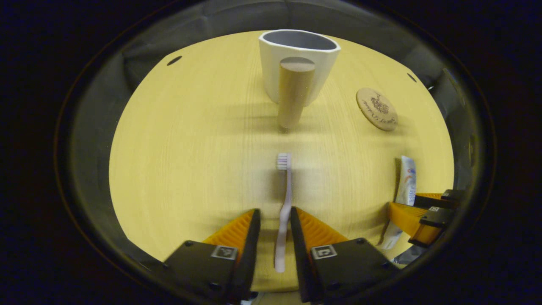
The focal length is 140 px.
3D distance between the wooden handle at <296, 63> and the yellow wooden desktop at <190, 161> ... 173 millimeters
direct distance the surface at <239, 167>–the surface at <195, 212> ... 93 millimeters
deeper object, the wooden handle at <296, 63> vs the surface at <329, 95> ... the surface at <329, 95>
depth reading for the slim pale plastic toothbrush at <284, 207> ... 138 millimeters
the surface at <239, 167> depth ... 157 millimeters
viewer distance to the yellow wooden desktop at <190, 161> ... 159 millimeters
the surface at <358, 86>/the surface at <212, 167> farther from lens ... the surface at <358, 86>
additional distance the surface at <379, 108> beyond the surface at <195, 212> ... 28 millimeters
